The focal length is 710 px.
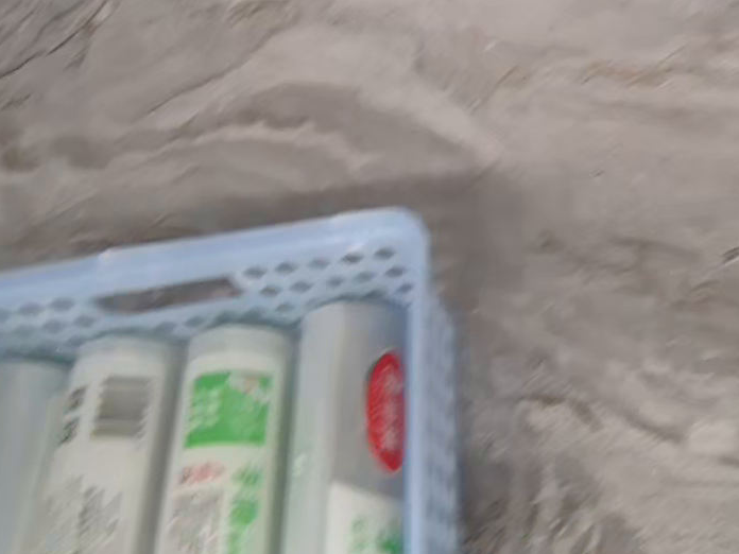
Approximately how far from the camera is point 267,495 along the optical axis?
361 mm

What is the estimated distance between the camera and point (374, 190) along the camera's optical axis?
0.439 m

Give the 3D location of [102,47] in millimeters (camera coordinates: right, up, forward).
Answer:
(-174, 152, 575)

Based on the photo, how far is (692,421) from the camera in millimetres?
313

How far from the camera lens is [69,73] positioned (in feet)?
1.869

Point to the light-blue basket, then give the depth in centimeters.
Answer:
[265, 252], 35.5 centimeters

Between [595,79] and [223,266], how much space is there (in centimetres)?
23.4

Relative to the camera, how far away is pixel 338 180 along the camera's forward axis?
1.482 ft

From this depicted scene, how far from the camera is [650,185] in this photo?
0.375 metres

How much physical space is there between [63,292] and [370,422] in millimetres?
153

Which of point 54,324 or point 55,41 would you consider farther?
point 55,41

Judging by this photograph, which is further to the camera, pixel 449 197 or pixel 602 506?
pixel 449 197

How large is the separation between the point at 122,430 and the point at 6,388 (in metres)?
0.065

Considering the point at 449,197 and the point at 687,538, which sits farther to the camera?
the point at 449,197

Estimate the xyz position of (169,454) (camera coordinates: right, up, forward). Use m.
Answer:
(-0.088, -0.079, 0.393)

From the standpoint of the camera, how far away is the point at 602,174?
0.390m

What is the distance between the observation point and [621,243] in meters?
0.366

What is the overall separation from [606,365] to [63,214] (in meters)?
0.344
